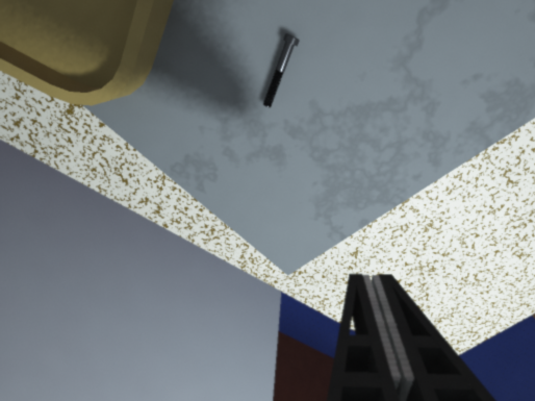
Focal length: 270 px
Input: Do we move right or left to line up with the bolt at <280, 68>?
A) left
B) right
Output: A
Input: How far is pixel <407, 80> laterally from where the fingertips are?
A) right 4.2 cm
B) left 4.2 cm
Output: A
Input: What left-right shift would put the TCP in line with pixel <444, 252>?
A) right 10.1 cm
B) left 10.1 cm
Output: A
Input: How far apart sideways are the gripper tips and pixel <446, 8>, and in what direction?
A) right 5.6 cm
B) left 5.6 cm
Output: A
